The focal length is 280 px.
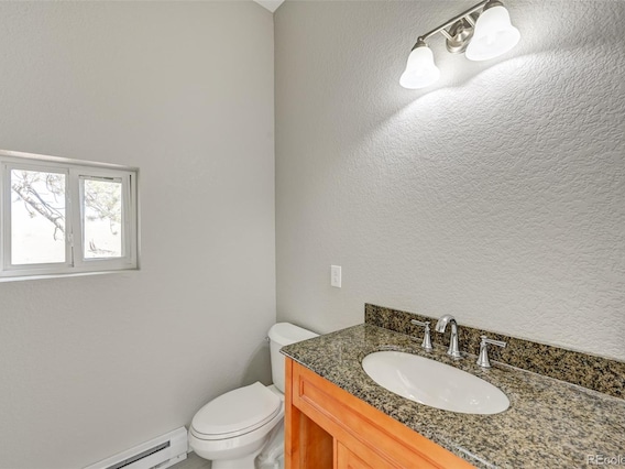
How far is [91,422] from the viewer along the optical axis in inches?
53.4

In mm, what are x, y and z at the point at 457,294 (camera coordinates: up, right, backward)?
(-229, 551, -1099)

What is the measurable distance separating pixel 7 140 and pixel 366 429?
175 centimetres

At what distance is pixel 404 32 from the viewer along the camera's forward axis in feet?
4.08

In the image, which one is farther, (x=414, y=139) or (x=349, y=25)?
(x=349, y=25)

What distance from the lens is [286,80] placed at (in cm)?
189

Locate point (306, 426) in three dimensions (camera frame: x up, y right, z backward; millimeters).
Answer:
(-737, -24, -1091)

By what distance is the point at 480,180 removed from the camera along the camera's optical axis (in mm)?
1034

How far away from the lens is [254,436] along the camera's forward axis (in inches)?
53.3

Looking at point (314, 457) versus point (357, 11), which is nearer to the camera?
point (314, 457)

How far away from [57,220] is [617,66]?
7.15ft

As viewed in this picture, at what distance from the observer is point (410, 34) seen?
4.01 feet

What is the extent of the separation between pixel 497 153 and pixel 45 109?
6.07 feet

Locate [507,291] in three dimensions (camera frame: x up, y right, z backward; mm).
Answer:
(-192, 660, -979)

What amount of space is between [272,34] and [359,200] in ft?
4.82

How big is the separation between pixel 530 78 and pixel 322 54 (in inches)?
43.0

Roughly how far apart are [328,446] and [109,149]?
169cm

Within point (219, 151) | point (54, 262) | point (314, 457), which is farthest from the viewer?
point (219, 151)

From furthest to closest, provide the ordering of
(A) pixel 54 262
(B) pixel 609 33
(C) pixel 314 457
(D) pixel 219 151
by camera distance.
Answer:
(D) pixel 219 151 → (A) pixel 54 262 → (C) pixel 314 457 → (B) pixel 609 33

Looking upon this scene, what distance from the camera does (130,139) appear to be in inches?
57.1

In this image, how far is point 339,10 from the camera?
4.97 feet

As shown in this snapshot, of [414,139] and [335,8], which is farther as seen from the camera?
[335,8]

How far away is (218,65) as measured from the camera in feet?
5.76
